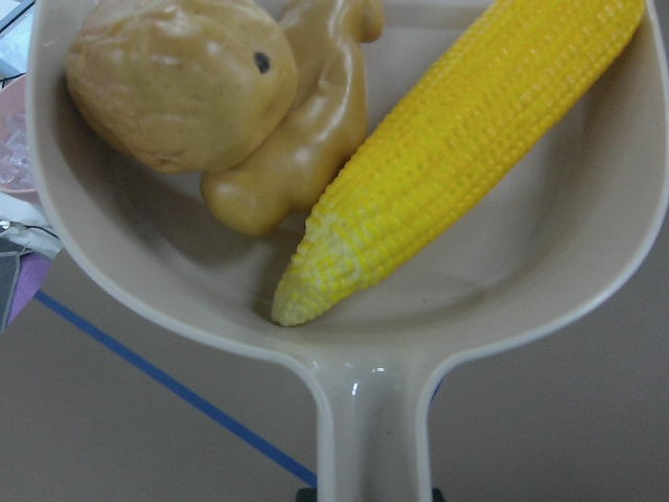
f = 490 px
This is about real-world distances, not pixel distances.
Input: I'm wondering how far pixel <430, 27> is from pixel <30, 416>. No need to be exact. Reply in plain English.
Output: Estimated: 48 centimetres.
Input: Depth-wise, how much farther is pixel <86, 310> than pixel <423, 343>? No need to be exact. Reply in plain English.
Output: Approximately 34 centimetres.
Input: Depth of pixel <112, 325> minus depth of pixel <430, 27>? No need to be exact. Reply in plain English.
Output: Around 27 centimetres, I think.
